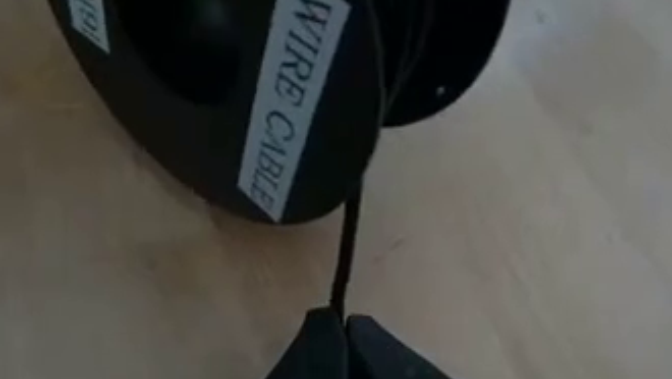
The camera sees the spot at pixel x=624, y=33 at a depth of 18.3 centimeters.
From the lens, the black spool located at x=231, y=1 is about 8.8 centimeters away.
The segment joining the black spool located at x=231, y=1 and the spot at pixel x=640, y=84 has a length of 12.4 centimeters.
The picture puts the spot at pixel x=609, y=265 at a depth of 14.0 centimeters.
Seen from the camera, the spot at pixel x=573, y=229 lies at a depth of 14.3 centimeters.
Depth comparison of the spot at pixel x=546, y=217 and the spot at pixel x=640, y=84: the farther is the spot at pixel x=640, y=84.
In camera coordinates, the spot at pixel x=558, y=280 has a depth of 13.5 centimeters.
